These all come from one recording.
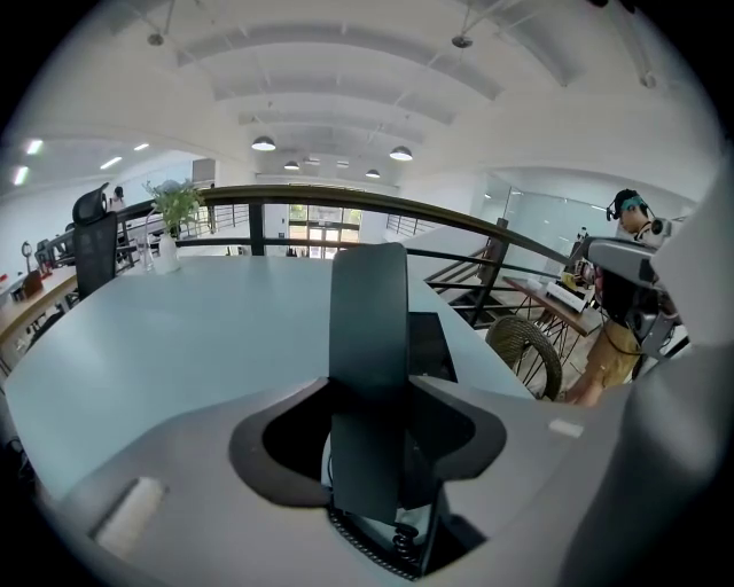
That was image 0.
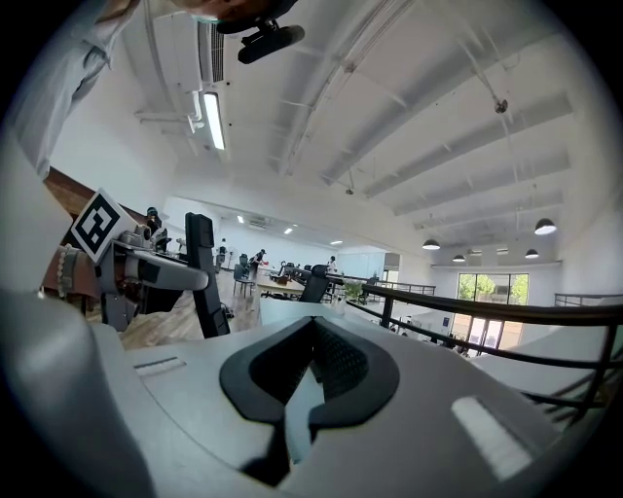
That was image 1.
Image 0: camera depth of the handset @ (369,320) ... 9.5 cm
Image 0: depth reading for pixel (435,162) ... 407.2 cm
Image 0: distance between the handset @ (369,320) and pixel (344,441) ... 9.6 cm
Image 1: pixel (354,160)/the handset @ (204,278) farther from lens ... Pixel (354,160)
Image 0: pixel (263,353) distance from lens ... 23.5 cm
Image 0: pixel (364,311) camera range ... 9.6 cm
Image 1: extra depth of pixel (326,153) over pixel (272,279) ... 60.5 cm
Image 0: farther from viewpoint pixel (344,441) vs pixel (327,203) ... Pixel (327,203)
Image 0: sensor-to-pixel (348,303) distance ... 9.7 cm
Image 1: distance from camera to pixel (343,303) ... 114.8 cm
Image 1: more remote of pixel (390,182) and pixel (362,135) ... Pixel (390,182)
